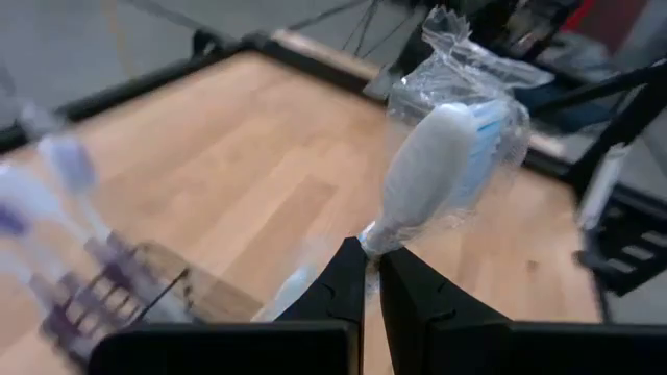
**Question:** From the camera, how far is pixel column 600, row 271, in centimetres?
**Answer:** 48.0 cm.

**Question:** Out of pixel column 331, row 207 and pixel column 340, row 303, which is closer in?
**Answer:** Pixel column 340, row 303.

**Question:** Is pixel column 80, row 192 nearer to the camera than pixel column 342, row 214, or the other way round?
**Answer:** Pixel column 80, row 192.

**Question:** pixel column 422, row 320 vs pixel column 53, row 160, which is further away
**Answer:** Pixel column 53, row 160.

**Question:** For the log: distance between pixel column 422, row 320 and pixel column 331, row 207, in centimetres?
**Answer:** 38.8 cm.

